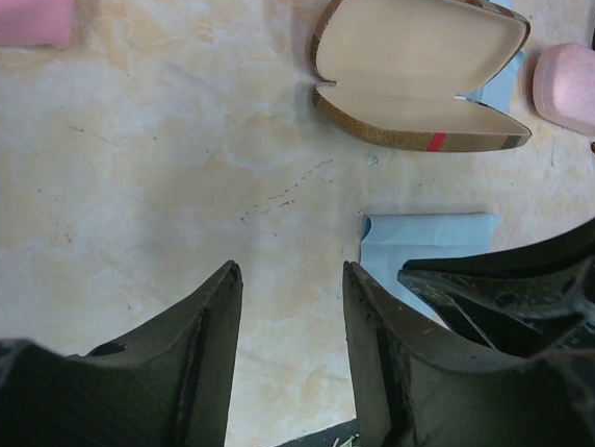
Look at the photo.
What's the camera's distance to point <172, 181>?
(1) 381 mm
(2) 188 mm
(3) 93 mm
(2)
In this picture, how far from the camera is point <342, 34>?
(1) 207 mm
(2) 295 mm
(1)
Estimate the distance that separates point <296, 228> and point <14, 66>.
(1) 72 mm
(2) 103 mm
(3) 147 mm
(3)
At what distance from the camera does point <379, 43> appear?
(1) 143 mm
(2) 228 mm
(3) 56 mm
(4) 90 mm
(2)
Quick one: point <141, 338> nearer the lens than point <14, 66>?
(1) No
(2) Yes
(2)
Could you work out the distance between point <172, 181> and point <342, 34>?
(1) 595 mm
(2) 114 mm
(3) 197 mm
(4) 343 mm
(2)
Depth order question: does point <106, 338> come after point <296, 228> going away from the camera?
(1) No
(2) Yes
(1)
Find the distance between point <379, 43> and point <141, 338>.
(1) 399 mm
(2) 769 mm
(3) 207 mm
(3)
